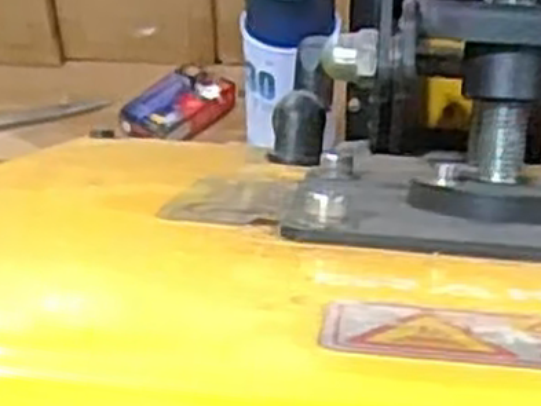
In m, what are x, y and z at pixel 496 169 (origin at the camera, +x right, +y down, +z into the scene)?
(0.075, -0.011, 0.350)

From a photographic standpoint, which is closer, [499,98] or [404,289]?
[404,289]

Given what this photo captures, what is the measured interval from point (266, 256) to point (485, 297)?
0.06 m

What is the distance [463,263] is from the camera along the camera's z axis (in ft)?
0.92

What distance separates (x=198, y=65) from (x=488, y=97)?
0.64 m

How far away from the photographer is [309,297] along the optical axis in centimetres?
23.1

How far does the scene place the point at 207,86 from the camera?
37.40 inches

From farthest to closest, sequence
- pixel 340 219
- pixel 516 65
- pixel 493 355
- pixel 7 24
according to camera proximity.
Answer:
pixel 7 24
pixel 516 65
pixel 340 219
pixel 493 355

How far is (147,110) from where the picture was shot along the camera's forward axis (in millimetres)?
927

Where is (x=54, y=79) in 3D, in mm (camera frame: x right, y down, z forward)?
(-206, -118, 1006)

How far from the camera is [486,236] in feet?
1.02

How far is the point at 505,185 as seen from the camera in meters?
0.35

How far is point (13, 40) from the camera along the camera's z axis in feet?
3.24

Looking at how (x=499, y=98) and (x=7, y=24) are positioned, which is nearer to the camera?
(x=499, y=98)

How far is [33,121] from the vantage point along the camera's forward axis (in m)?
0.96

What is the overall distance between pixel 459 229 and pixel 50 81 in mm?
750

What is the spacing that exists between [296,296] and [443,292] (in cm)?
3.7

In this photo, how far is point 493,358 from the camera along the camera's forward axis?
0.20m

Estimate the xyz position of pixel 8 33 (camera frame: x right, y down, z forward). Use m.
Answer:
(-0.244, -0.158, 0.985)

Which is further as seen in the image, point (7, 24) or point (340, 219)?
point (7, 24)

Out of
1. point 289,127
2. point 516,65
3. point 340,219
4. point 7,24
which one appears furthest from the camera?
point 7,24

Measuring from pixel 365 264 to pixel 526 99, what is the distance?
0.11 m
